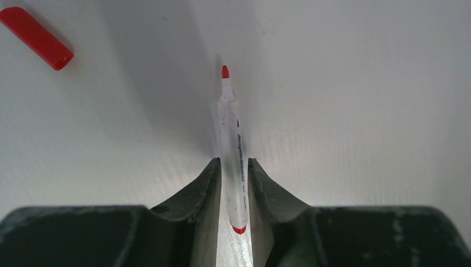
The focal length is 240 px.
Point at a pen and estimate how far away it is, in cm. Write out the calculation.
Position in the image: (232, 150)
Edge pixels: (221, 150), (241, 148)
Apparent span = √((241 - 221)² + (150 - 148)²) = 20 px
True span ≈ 1.3 cm
Depth = focal length × true span / apparent span = 240 × 1.3 / 20 = 15.6 cm
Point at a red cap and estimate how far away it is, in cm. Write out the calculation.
Position in the image: (36, 38)
Edge pixels: (27, 45), (43, 27)
Apparent span = √((43 - 27)² + (45 - 27)²) = 24 px
True span ≈ 1.2 cm
Depth = focal length × true span / apparent span = 240 × 1.2 / 24 = 12.0 cm
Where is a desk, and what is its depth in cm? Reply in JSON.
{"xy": [361, 111], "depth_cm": 15.5}
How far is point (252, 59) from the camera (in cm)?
13.8
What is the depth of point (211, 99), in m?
0.143
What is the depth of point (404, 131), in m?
0.163
